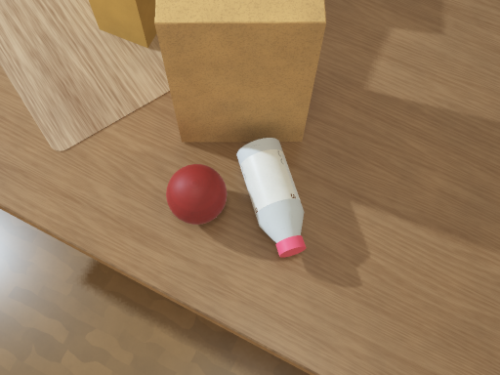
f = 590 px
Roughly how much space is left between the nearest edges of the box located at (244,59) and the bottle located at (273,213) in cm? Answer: 1.4
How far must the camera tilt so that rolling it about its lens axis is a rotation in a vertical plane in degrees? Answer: 69
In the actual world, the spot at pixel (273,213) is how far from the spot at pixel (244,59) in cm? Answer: 16.9
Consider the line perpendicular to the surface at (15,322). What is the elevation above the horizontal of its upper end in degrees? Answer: 90
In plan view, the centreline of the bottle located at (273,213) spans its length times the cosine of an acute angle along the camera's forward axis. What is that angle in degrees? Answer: 18
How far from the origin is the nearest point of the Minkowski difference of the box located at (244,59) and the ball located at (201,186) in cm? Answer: 4.6
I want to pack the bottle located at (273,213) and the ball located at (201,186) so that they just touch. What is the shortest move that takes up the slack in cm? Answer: 2.3
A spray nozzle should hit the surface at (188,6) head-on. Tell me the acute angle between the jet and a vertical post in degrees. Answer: 0
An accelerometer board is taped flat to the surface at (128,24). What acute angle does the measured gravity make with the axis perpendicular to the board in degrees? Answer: 90
